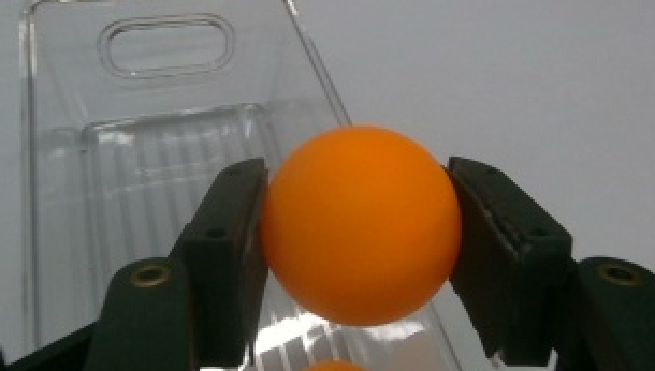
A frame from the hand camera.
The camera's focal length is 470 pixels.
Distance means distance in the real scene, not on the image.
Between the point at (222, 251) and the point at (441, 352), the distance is 0.156 m.
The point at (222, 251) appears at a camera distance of 0.071 m.
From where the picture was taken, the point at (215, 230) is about 0.074 m away.
